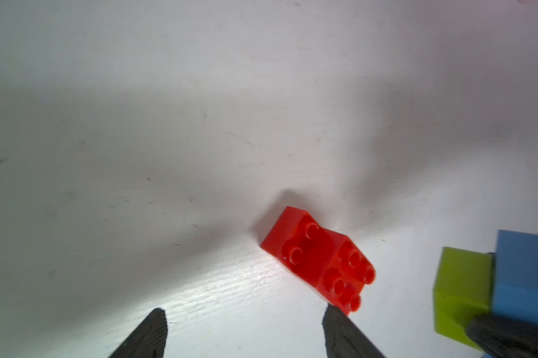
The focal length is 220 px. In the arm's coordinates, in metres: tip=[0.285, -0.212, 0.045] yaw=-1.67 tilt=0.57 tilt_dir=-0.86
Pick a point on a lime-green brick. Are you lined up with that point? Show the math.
Lime-green brick: pixel (461, 309)
Where the gripper would land: (221, 281)
Offset right in the image ≈ 0.108 m
Offset up in the image ≈ -0.006 m
Image right, in the arm's axes = (cos(yaw), sin(yaw)) = (cos(-1.67), sin(-1.67)) = (-0.099, -0.995)
Image up, in the arm's axes = (-sin(yaw), cos(yaw)) = (0.995, -0.099)
Move = offset right × image right + offset up × image up = 0.108 × (-0.099, -0.995) + (-0.006) × (0.995, -0.099) = (-0.017, -0.107) m
New position = tip + move = (0.285, -0.212) + (-0.017, -0.107) = (0.268, -0.319) m
Distance to move = √((-0.017)² + (-0.107)²) = 0.108 m
Lined up (within 0.02 m)? 0.108 ≥ 0.02, so no
